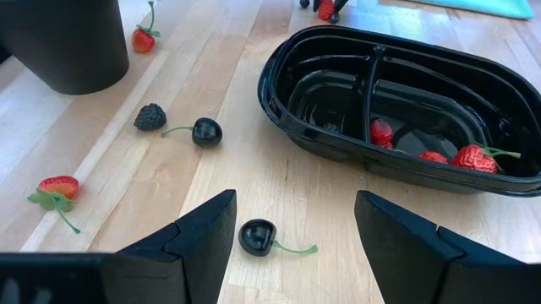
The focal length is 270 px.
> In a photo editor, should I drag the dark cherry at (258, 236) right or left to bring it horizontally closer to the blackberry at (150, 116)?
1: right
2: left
2: left
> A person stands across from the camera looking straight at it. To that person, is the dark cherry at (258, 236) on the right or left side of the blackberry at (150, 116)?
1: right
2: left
2: left
